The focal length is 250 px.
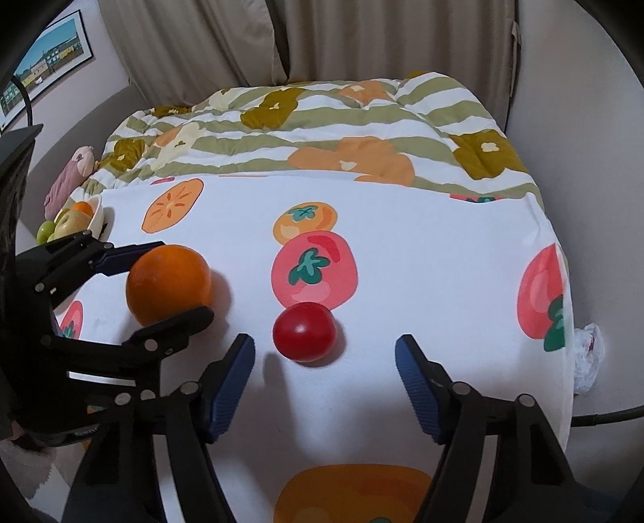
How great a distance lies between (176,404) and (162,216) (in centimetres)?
23.5

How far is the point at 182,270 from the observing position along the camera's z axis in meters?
0.129

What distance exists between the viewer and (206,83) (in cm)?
96.2

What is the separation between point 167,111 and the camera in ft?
3.326

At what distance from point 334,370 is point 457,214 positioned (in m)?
0.147

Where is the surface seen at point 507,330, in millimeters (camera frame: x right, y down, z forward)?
(112, 34, 115)

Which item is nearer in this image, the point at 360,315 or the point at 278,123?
the point at 360,315

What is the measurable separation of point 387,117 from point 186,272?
0.622 meters

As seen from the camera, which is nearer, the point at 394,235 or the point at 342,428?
the point at 342,428

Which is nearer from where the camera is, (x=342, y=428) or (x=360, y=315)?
(x=342, y=428)

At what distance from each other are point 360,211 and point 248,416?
16.2cm

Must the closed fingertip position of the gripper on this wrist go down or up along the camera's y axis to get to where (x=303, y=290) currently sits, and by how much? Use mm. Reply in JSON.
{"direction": "up", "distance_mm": 27}

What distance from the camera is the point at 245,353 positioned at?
101 mm

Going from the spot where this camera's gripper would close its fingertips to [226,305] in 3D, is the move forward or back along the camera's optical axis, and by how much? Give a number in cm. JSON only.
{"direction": "forward", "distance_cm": 2.9}

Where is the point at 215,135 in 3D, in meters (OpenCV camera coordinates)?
(-0.364, -0.479, 0.693)

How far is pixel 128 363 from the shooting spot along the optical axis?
81 mm

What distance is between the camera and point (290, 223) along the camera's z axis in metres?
0.186

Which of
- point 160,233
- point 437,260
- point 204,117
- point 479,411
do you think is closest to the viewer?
point 479,411

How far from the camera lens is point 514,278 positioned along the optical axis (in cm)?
12.8

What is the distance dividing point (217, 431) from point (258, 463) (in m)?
0.067

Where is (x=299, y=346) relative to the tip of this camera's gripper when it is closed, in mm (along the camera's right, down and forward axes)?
(-12, -2, -12)

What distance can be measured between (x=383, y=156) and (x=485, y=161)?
253 millimetres

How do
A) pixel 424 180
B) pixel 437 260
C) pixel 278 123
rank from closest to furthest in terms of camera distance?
pixel 437 260 → pixel 424 180 → pixel 278 123

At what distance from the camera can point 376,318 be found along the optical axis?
0.458 ft

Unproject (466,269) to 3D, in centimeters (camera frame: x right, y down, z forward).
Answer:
(9.6, -0.4, 14.4)

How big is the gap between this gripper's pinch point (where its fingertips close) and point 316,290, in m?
0.037

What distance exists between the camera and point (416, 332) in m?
0.131
